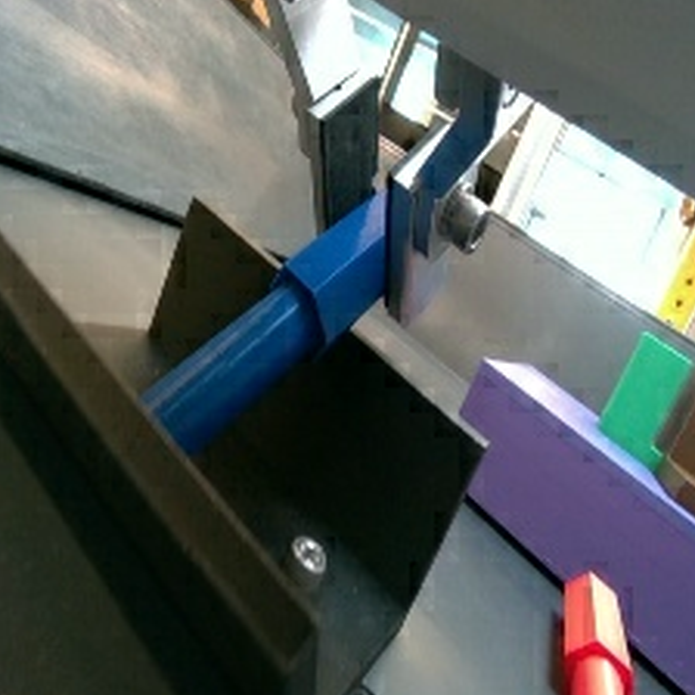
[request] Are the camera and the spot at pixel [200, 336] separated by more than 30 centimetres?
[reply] No
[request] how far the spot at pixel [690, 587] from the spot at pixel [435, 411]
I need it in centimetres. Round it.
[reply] 16 centimetres
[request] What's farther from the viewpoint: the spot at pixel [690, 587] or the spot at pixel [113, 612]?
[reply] The spot at pixel [690, 587]
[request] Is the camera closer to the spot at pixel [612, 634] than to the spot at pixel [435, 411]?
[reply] No
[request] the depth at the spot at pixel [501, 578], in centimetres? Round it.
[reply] 20 centimetres
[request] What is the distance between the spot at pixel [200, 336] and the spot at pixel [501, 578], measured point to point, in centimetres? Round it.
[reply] 14 centimetres
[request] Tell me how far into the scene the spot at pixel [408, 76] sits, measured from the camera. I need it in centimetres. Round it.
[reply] 294 centimetres
